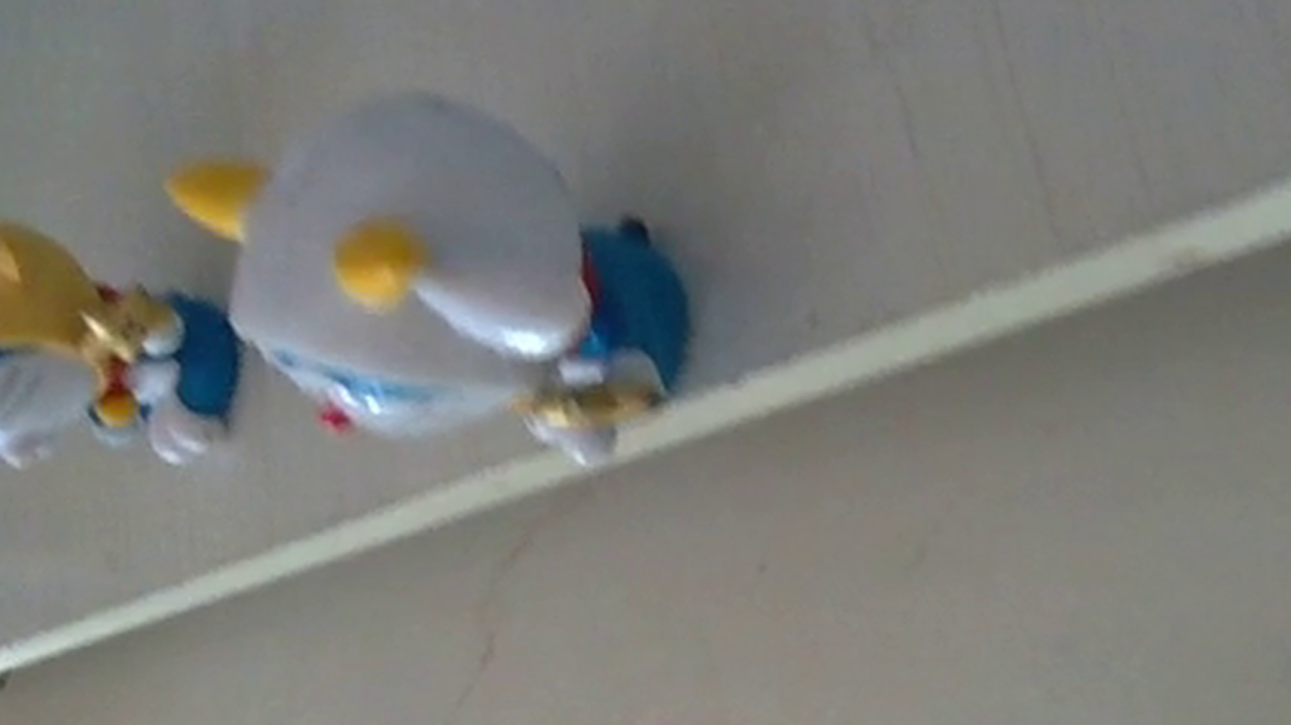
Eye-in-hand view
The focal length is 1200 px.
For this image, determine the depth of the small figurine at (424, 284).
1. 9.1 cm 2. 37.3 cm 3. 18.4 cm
1

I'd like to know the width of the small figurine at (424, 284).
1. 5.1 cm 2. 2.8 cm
2

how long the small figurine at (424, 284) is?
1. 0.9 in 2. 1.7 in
2

